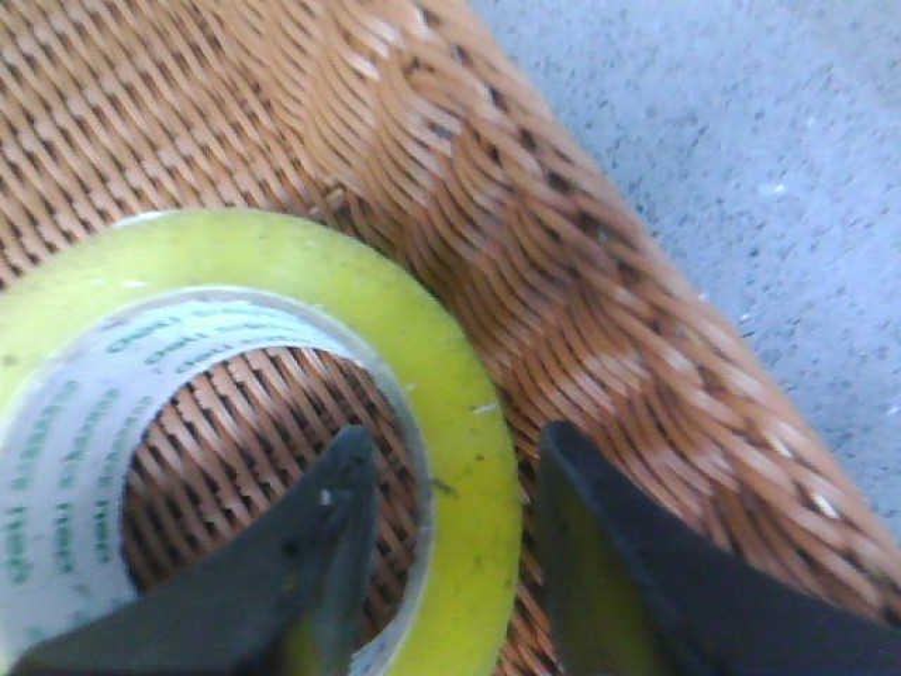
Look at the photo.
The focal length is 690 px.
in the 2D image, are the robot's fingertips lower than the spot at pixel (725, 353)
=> yes
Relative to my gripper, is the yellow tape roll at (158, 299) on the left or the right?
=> left
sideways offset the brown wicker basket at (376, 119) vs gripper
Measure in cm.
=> 1.6 cm left
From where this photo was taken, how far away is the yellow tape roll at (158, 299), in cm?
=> 12.7 cm
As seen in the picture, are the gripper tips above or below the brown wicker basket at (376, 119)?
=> below
